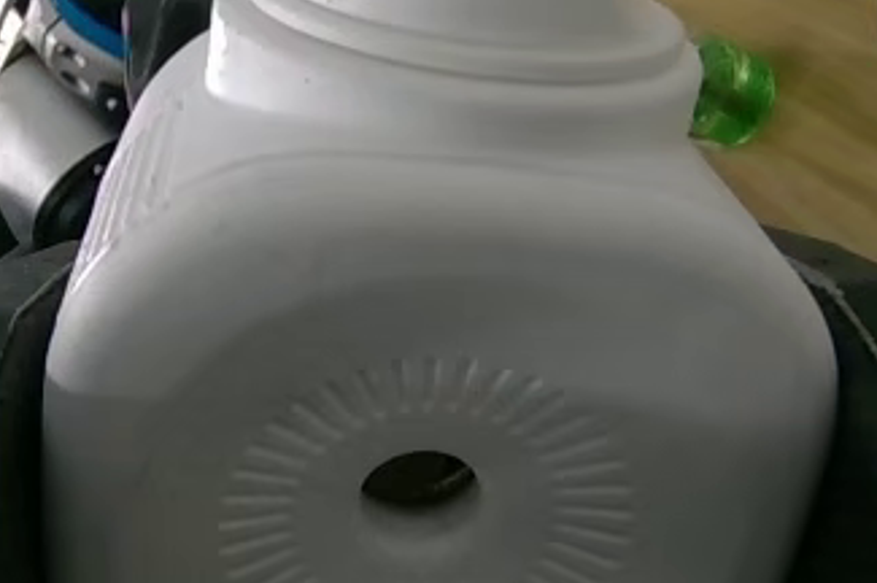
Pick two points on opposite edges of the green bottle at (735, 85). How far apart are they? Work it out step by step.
Actual size ≈ 4.3 cm
Edges: (731, 147), (738, 47)
Size in the image = √((738 - 731)² + (147 - 47)²) = 100 px
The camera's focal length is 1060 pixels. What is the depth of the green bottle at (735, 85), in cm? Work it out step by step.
Distance = focal length · actual size / size in the image = 1060 · 4.3 / 100 = 45.6 cm
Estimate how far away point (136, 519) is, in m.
0.075
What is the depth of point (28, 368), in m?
0.077
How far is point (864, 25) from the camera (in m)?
0.415
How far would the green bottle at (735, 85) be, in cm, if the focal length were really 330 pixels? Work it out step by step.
Distance = focal length · actual size / size in the image = 330 · 4.3 / 100 = 14.2 cm
